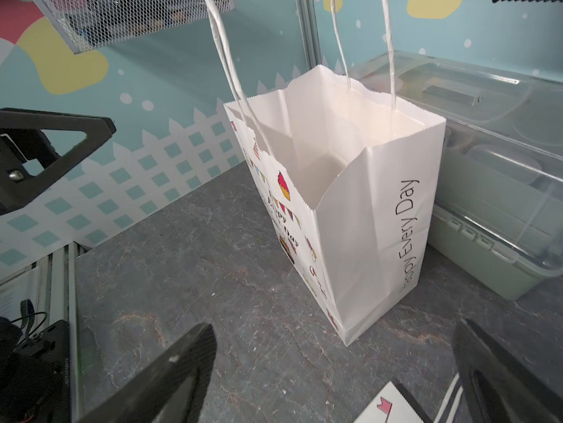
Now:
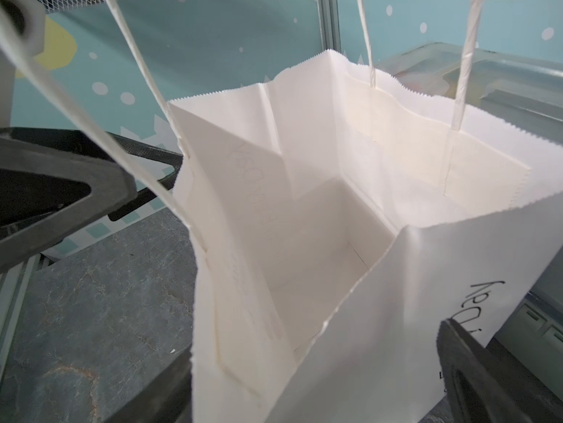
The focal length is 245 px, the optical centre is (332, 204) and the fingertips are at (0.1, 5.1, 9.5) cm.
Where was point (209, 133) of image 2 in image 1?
[249, 126]
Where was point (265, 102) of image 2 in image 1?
[282, 102]
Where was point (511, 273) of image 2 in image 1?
[419, 175]
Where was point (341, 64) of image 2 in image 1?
[328, 75]
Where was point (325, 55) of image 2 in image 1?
[317, 69]
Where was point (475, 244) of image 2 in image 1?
[397, 156]
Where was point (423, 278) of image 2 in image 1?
[377, 175]
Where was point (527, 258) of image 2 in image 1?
[424, 166]
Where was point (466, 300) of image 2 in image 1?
[401, 192]
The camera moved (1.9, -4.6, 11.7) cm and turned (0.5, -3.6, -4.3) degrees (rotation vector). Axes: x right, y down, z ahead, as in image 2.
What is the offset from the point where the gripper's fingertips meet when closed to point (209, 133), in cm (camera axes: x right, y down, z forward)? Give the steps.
Match in image 1: (249, 126)
Lens distortion: small
Corrected for the turn = (249, 126) rotated by (-0.5, 3.6, 4.3) degrees = (272, 124)
Parallax in x = 272 − 209 = 63 px
Pixels from centre = 272 − 332 = -60 px
Depth = (focal length × move right − pixels from centre × move ahead) / parallax = (245 × 1.9 − (-60) × 11.7) / 63 = (465.5 − (-702)) / 63 = 1167.5 / 63 = 18.5 cm
Right of the camera ≈ -9.2 cm
Down from the camera ≈ -5.0 cm
From the fingertips = (right, down, depth) − fingertips = (-9.2, -5.0, 18.5) − (0.1, 5.1, 9.5) = (-9.3, -10.1, 9.0) cm
Between the fingers? no
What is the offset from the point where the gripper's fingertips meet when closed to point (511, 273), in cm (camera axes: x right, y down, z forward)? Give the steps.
Match in image 1: (419, 175)
Lens distortion: small, but non-square pixels can throw off triangulation
Depth ≈ 10.8 cm
Right of the camera = (x − centre x) × depth / focal length = (511 − 332) × 10.8 / 245 = 7.9 cm
Down from the camera = (y − centre y) × depth / focal length = (273 − 204) × 10.8 / 245 = 3.0 cm
From the fingertips = (right, down, depth) − fingertips = (7.9, 3.0, 10.8) − (0.1, 5.1, 9.5) = (7.8, -2.1, 1.3) cm
Between the fingers? no
